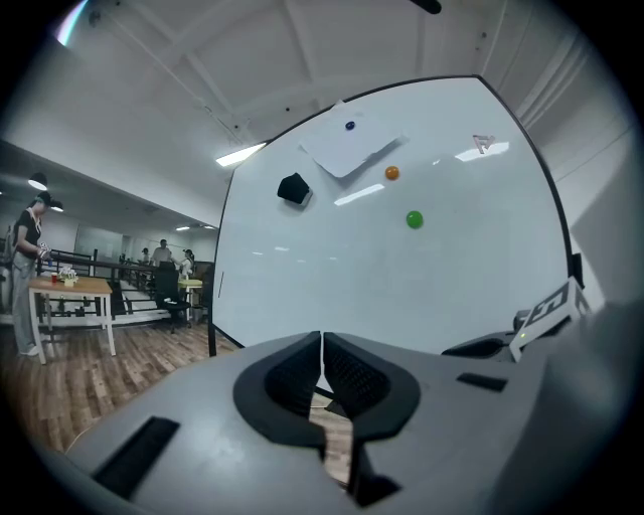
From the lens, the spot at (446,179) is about 23 centimeters away.
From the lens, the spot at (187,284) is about 260 centimeters away.
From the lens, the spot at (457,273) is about 21 centimeters away.
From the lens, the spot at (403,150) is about 28 centimeters away.
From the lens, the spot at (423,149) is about 26 centimeters away.
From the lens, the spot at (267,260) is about 47 centimeters away.
